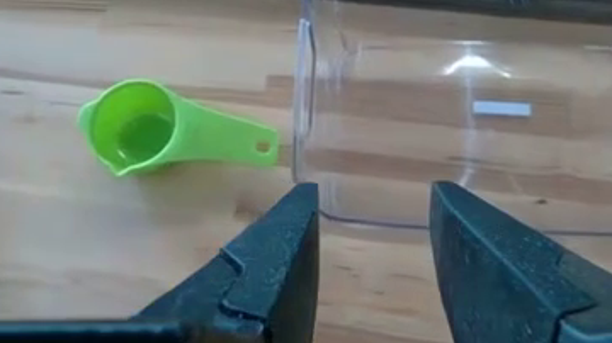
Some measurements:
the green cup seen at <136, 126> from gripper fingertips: 0.337m
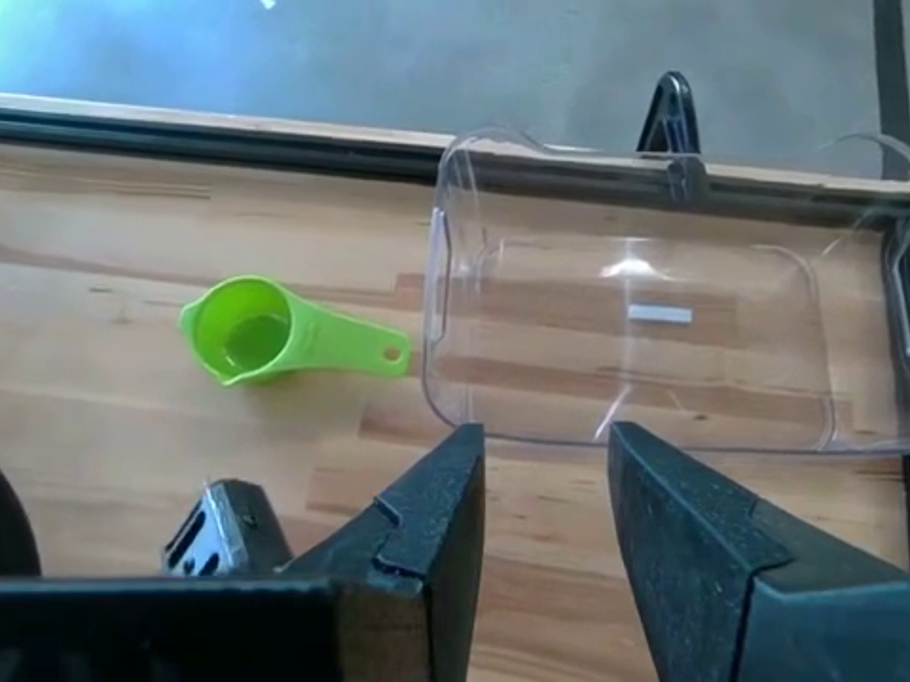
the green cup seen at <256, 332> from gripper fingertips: 0.337m
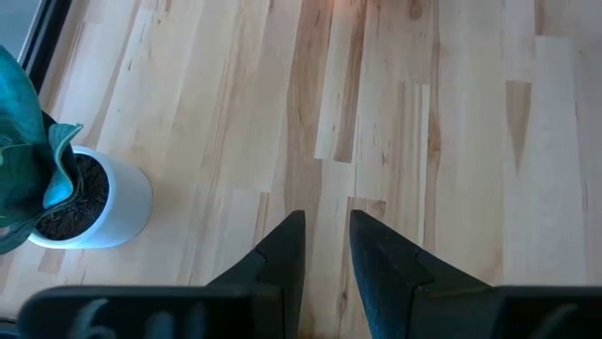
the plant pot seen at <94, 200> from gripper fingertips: 0.276m
